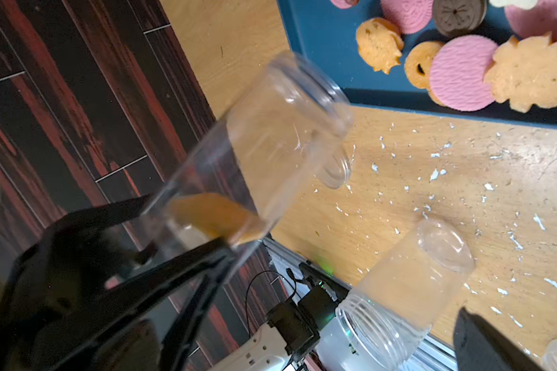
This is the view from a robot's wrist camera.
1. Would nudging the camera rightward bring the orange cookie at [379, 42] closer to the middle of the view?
Yes.
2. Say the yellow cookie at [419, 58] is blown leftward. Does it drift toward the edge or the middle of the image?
The middle.
